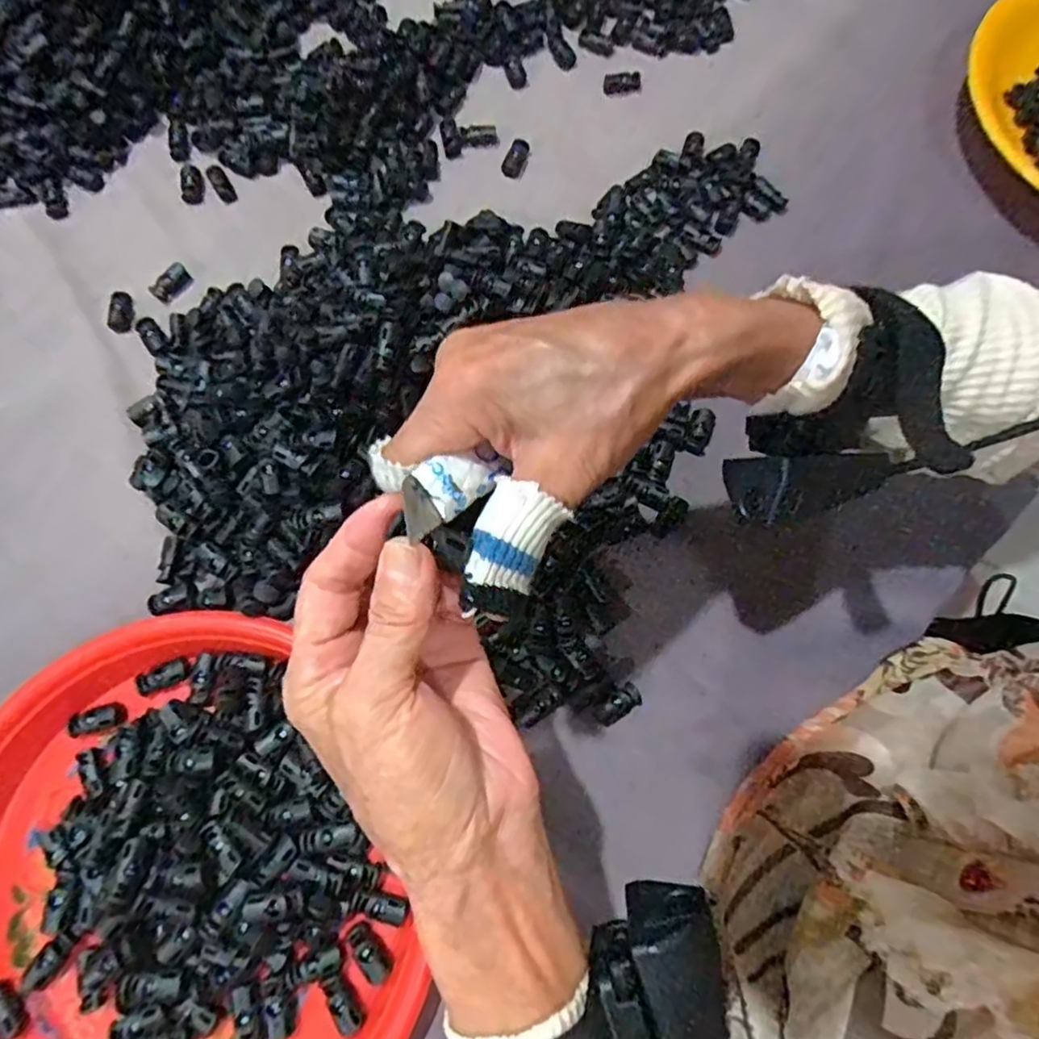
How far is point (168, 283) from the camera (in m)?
0.423
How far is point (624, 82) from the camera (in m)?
0.475
